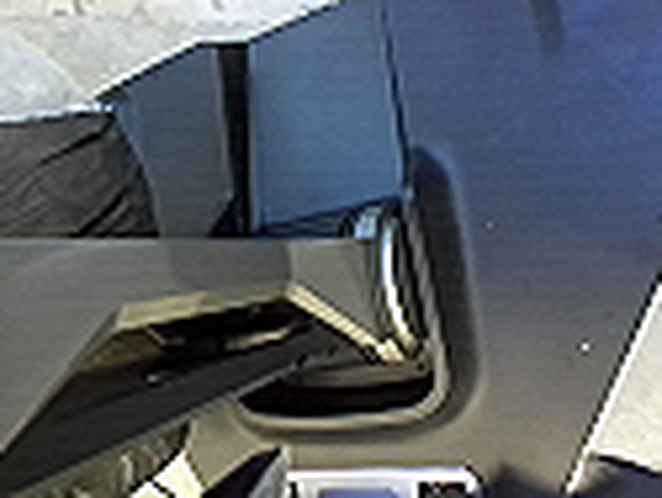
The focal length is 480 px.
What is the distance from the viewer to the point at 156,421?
0.607 feet

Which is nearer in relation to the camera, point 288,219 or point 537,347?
point 537,347

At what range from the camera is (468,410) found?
379mm

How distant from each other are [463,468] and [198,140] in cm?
42.6

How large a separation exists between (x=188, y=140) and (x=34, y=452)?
44.1 centimetres

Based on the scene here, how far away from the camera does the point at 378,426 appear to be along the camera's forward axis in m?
0.40

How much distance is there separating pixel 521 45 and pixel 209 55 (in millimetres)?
332

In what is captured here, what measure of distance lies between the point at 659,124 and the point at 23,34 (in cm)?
112.4

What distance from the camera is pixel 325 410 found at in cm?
42.4

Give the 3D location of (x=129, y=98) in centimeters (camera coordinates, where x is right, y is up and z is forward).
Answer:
(-23.4, 17.8, 58.4)

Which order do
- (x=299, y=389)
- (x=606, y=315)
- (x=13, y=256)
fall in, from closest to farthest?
(x=13, y=256) < (x=606, y=315) < (x=299, y=389)

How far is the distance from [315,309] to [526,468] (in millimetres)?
220

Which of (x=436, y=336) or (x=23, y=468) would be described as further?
(x=436, y=336)

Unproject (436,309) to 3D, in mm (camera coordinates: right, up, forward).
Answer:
(86, -50, 383)

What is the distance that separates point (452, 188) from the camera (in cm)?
39.3

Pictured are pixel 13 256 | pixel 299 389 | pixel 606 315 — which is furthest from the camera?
pixel 299 389

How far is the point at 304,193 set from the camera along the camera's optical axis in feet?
1.62

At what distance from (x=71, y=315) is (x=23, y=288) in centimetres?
1.7

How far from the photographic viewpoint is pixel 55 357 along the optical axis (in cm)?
15.7

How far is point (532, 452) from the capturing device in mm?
360

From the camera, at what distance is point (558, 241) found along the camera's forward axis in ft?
1.18

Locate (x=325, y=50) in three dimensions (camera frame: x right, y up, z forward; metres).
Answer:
(-0.005, 0.209, 0.505)
